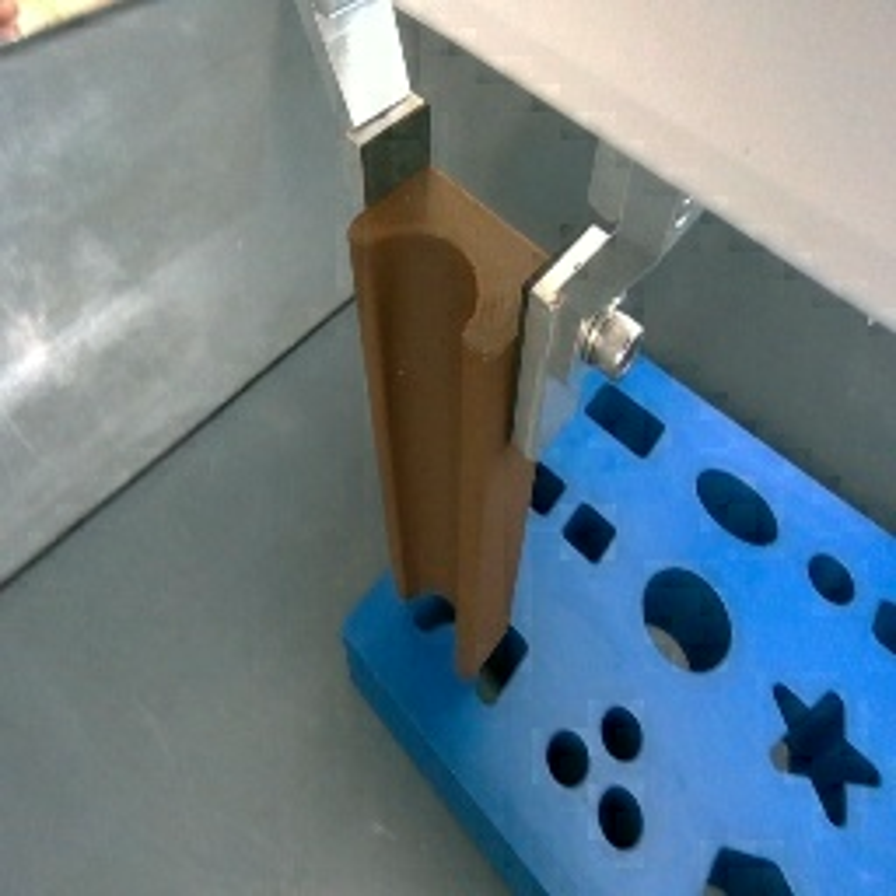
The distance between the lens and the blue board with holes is 25.0 cm.
